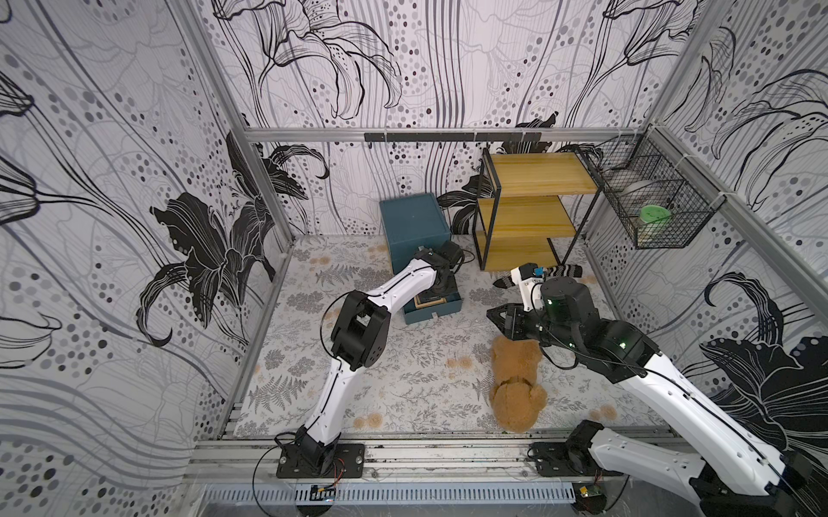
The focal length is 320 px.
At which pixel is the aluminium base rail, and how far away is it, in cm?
(214, 459), 77.2 cm
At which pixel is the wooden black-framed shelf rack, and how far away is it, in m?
(514, 224), 1.016 m
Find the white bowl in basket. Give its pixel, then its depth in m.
(647, 192), 0.805 m
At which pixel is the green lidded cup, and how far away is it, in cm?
(650, 213), 80.9 cm
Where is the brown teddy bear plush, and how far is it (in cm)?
(517, 397), 75.6 cm
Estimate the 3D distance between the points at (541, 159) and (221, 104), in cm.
93.9
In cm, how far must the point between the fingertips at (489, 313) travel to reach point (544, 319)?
14.5
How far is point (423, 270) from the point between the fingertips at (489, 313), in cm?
17.2
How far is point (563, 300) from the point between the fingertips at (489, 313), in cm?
21.8
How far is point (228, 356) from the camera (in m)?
0.904
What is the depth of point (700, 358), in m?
0.768
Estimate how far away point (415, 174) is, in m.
1.068
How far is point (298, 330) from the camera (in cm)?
98.2
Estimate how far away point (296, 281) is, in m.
1.108
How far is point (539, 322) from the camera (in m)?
0.562
